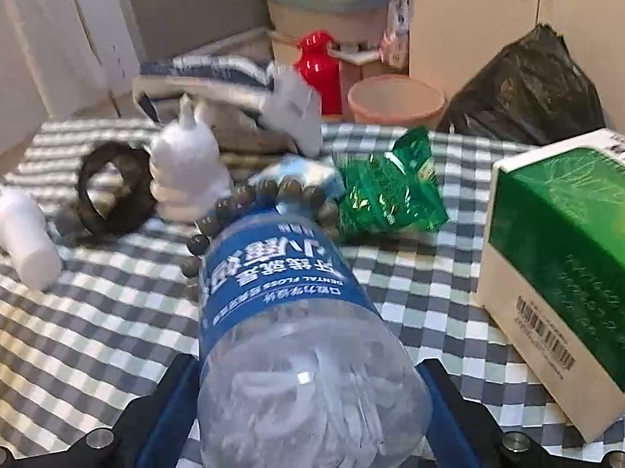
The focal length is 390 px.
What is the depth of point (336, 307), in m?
0.11
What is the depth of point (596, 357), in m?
0.10
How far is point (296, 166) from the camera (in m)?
0.21
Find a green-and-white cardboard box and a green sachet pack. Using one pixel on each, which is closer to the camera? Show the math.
Green-and-white cardboard box: pixel (606, 253), depth ~ 8.9 cm
Green sachet pack: pixel (391, 187), depth ~ 19.0 cm
Depths: 8.9 < 19.0
Answer: green-and-white cardboard box
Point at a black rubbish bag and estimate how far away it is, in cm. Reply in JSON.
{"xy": [532, 96], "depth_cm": 55.3}
